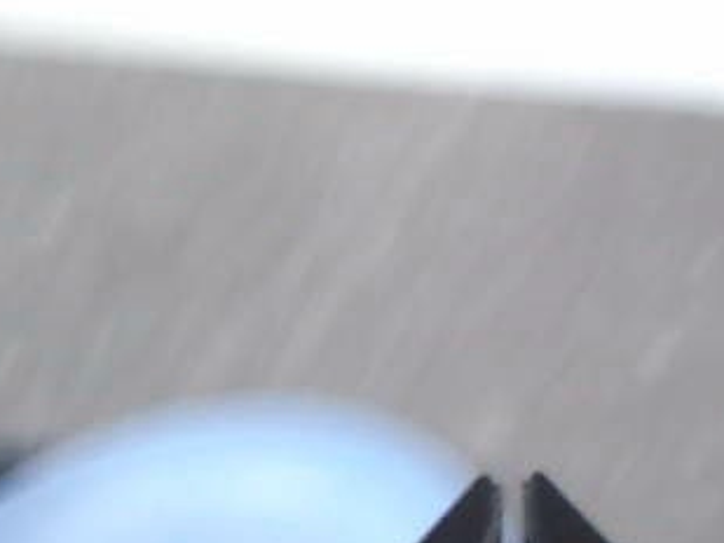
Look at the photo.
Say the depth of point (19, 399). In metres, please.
0.464 m
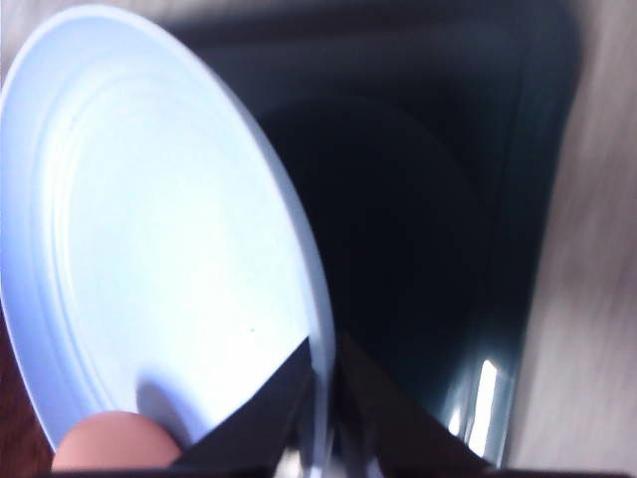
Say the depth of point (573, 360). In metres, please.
0.125 m
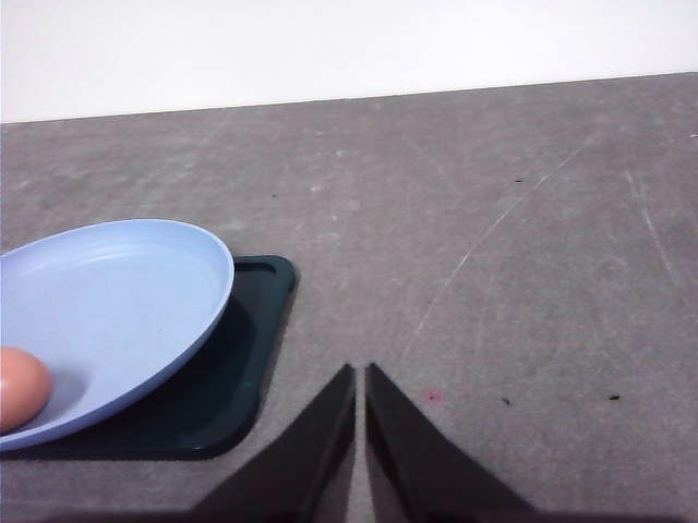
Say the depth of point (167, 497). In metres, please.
0.224 m
